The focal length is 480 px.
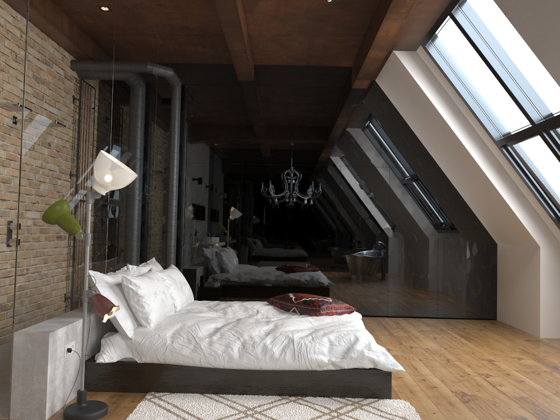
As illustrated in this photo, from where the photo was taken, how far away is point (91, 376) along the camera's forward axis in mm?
3281

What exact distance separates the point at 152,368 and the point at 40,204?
4.26ft

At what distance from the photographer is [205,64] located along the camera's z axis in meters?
6.62

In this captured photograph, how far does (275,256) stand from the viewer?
21.3 ft

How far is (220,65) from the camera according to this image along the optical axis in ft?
21.7

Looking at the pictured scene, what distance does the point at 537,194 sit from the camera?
5132 millimetres

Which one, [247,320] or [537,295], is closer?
[247,320]

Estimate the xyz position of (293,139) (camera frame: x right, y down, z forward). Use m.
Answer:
(0.18, -0.96, 6.56)

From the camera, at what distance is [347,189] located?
257 inches

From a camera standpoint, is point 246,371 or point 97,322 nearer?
point 246,371

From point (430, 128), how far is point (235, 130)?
2.53 metres

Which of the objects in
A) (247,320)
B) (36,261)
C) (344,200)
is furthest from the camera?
(344,200)

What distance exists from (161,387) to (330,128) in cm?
428

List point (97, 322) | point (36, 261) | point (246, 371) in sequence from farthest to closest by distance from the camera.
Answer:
point (97, 322), point (246, 371), point (36, 261)

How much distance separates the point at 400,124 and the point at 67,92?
4.45 meters

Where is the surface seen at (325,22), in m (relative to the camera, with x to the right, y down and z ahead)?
(0.49, -2.02, 5.21)

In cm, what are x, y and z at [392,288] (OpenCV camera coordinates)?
(150, 105, 647)

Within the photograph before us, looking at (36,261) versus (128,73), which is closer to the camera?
(36,261)

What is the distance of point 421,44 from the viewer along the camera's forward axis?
526 centimetres

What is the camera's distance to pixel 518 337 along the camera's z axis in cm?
533

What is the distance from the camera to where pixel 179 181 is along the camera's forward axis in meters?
6.56

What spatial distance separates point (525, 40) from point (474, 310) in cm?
401

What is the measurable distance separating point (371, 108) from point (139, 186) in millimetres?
3273
